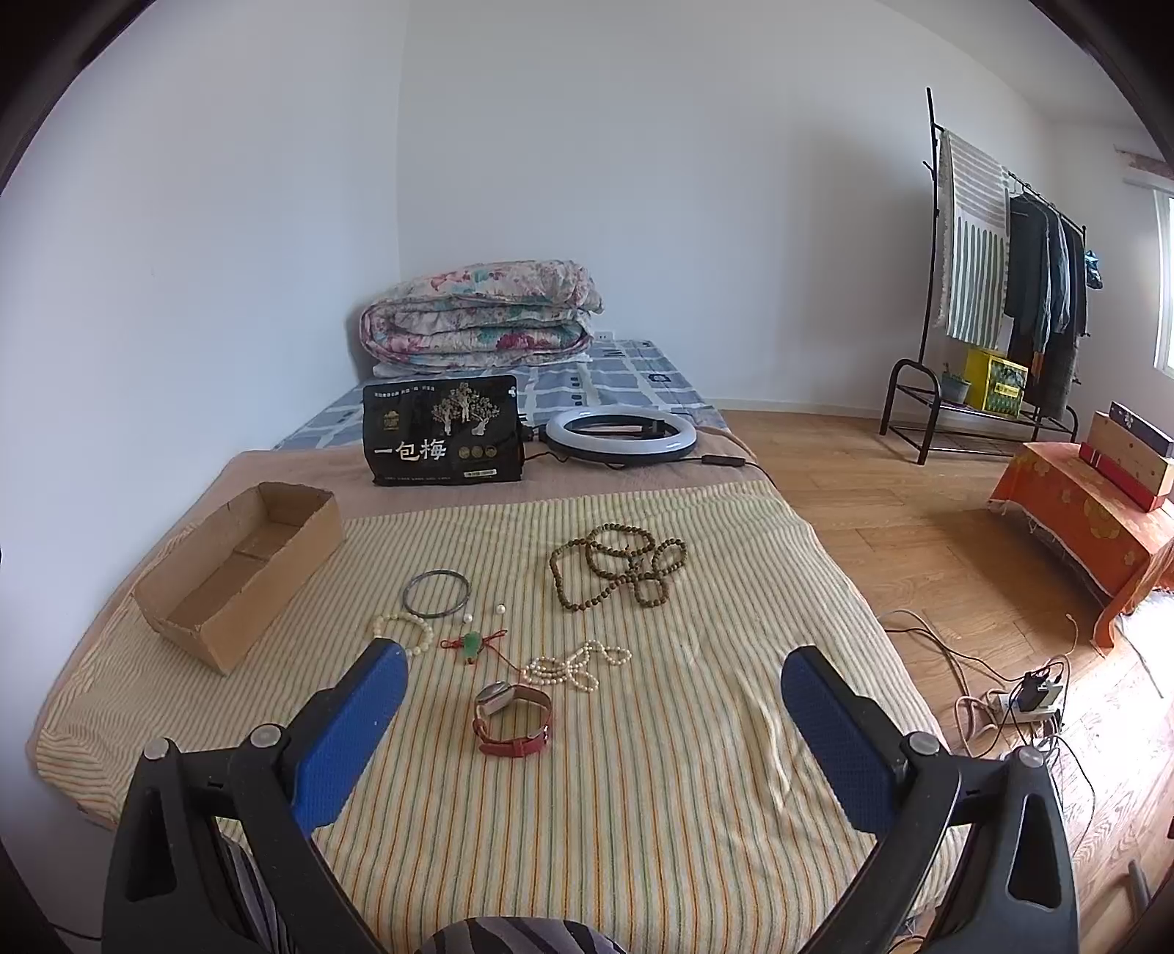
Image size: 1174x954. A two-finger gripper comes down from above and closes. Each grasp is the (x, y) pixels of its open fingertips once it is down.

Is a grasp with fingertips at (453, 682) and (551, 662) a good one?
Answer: No

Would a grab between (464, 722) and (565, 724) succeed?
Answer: Yes

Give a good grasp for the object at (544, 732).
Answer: [[462, 733], [568, 710]]

